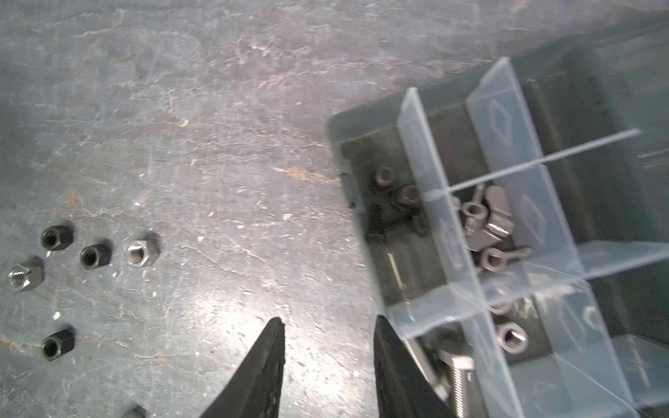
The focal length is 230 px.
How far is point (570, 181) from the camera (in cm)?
20.0
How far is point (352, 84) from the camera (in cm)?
23.0
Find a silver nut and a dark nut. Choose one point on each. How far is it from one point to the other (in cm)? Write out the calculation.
Silver nut: at (143, 253), depth: about 23.4 cm
Dark nut: at (96, 254), depth: about 23.5 cm
Gap across the image: about 4.8 cm
Depth gap = 23.5 - 23.4 = 0.1 cm
Straight-line distance = sqrt(gap across the image^2 + depth gap^2) = sqrt(4.8^2 + 0.1^2) = 4.8 cm
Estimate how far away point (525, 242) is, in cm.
18.7
